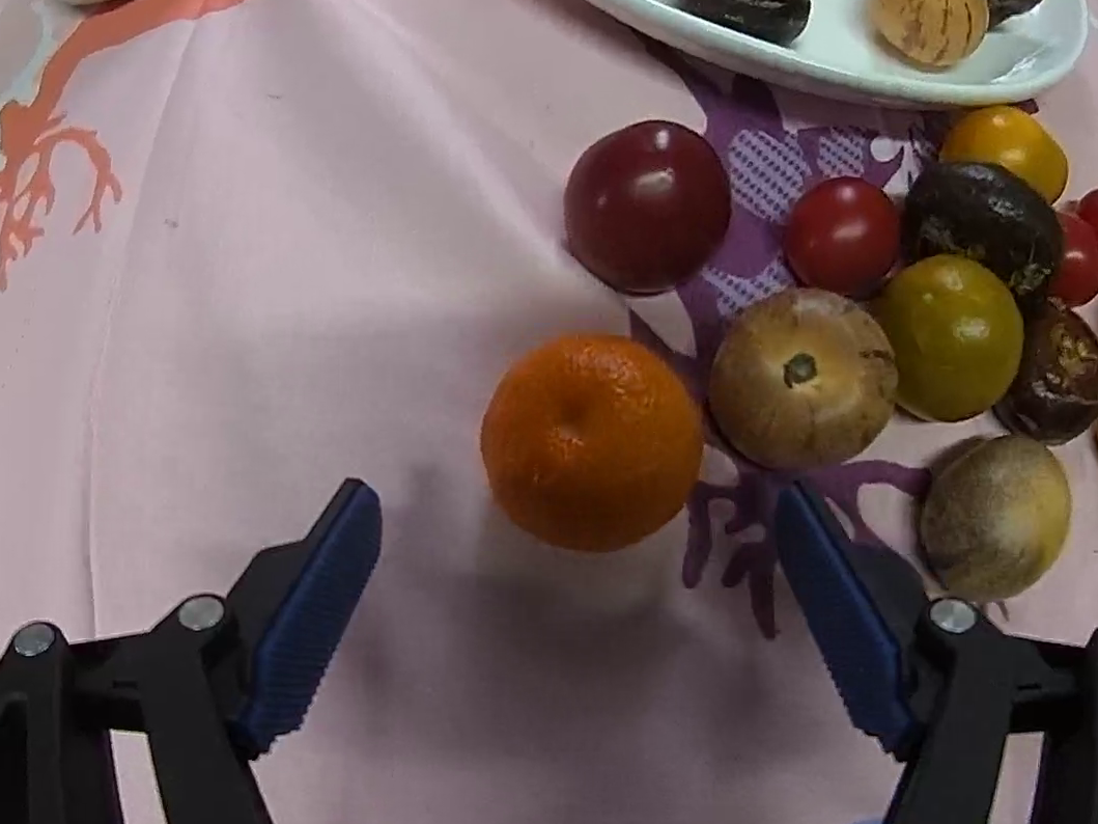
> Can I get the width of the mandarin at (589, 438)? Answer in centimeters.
4.4 cm.
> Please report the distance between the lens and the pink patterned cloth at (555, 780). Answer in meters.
0.119 m.
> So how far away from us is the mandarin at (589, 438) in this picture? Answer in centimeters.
11.7 cm.
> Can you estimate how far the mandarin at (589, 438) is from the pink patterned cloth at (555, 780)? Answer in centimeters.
8.4 cm.
